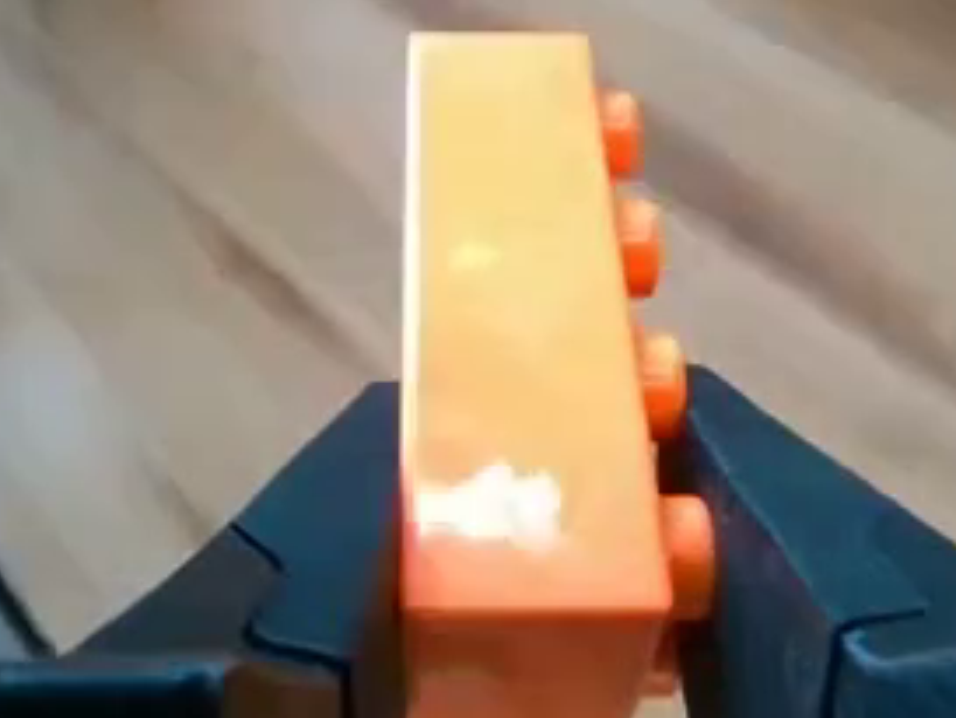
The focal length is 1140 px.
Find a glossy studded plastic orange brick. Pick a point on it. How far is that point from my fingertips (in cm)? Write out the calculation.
Where the fingertips would meet: pixel (516, 426), depth ~ 10.9 cm
Glossy studded plastic orange brick: pixel (537, 579), depth ~ 8.1 cm
Forward = object depth - fingertip depth = 8.1 - 10.9 = -2.8 cm
Right of the fingertips ~ -0.1 cm
Down from the fingertips ~ 0.6 cm
Straight-line distance = sqrt(forward**2 + right**2 + down**2) = sqrt((-2.8)**2 + (-0.1)**2 + 0.6**2) = 2.9 cm
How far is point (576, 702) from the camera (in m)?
0.088
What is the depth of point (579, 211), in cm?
10.5
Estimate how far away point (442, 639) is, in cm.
8.2
